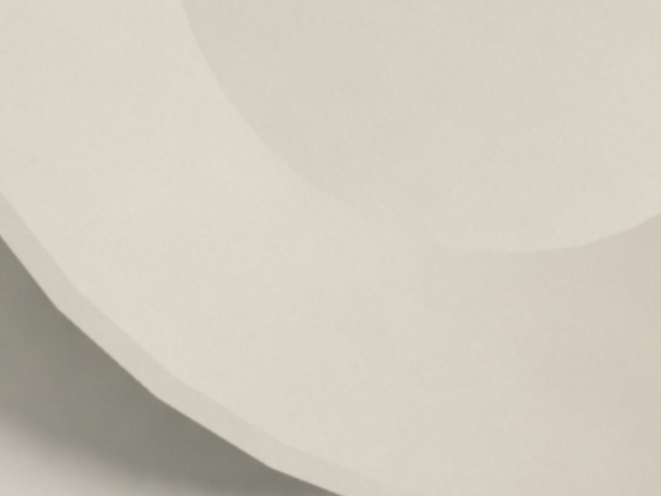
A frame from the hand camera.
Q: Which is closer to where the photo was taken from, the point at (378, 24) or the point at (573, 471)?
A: the point at (573, 471)
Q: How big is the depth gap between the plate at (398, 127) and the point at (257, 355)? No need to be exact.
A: 26 mm
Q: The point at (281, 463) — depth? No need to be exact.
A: 116 mm
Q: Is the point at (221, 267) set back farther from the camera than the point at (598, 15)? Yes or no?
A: no
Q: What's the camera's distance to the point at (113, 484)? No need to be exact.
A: 135 mm
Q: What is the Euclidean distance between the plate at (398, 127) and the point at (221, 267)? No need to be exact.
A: 36 mm
